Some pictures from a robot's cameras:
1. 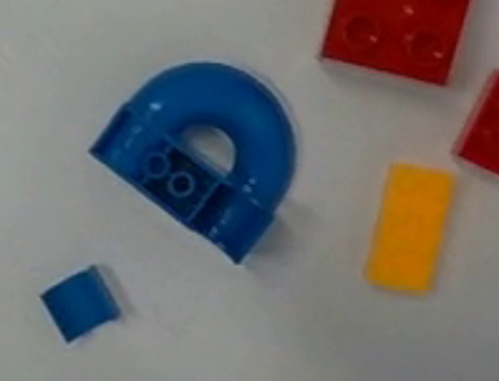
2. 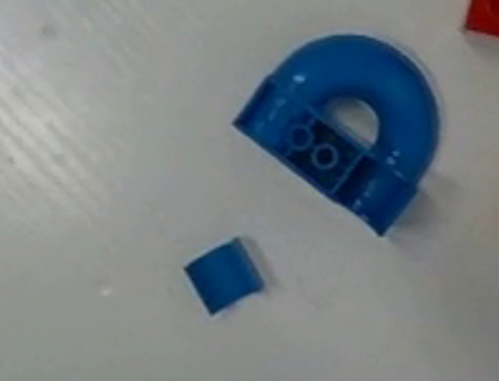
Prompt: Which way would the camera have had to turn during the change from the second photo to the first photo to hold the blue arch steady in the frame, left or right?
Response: left

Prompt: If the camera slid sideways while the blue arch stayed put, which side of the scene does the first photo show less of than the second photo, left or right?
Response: left

